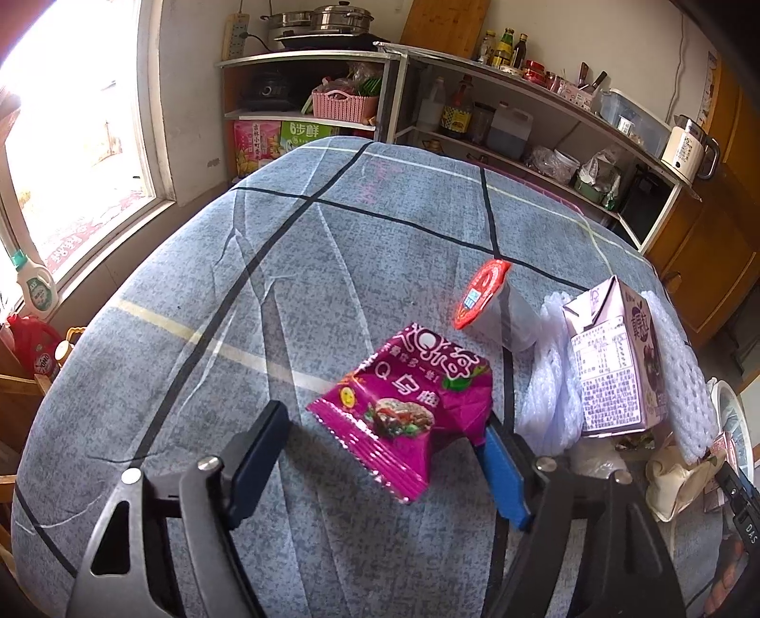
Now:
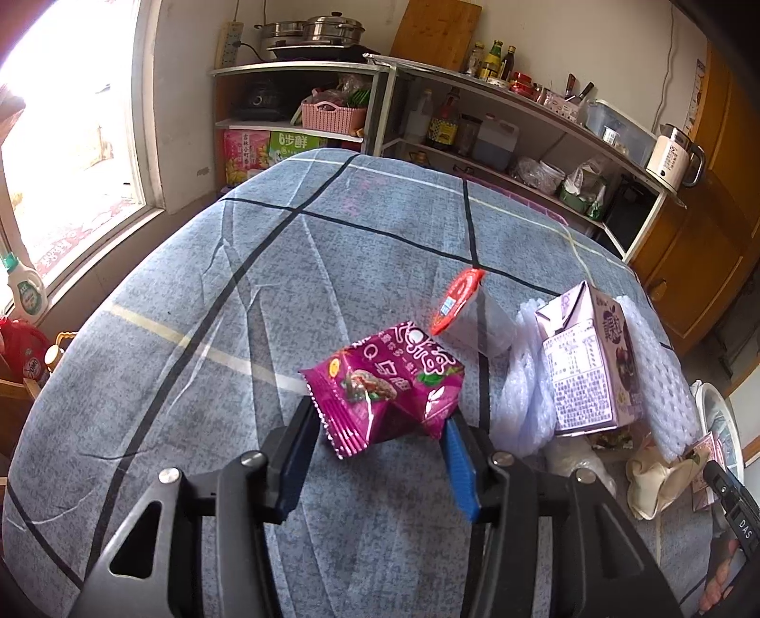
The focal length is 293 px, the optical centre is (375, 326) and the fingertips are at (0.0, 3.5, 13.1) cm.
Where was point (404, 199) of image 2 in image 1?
[422, 187]
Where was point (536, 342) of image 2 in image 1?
[563, 337]
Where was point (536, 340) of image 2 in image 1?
[562, 336]
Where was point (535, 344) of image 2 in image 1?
[561, 340]
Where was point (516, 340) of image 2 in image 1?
[541, 334]
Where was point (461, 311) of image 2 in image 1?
[487, 305]
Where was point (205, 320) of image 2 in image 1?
[217, 314]
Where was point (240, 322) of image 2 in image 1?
[254, 315]
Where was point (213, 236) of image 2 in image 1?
[224, 226]
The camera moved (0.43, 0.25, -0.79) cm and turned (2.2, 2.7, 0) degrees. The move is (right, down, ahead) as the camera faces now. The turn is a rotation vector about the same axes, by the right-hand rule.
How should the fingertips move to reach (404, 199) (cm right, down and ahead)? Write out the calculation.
Match in image 1: (422, 187)
Lens distortion: small
With the camera's turn undone = (422, 187) rotated by (-2.2, -2.7, 0) degrees = (407, 201)
Parallax in x = 407 - 404 = 3 px, too small to triangulate
Estimated depth ~ 29.9 cm
Right of the camera ~ 3.2 cm
Down from the camera ~ -13.9 cm
Offset = (right, down, depth) - fingertips = (3.2, -13.9, 29.9) - (0.0, 3.5, 13.1) = (3.2, -17.4, 16.8) cm
Between the fingers? no
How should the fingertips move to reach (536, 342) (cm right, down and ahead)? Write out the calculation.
Match in image 1: (563, 337)
Lens distortion: too large to triangulate
Estimated depth ~ 15.2 cm
Right of the camera ~ 9.4 cm
Down from the camera ~ 0.9 cm
Offset = (right, down, depth) - fingertips = (9.4, 0.9, 15.2) - (0.0, 3.5, 13.1) = (9.4, -2.6, 2.1) cm
Between the fingers? no
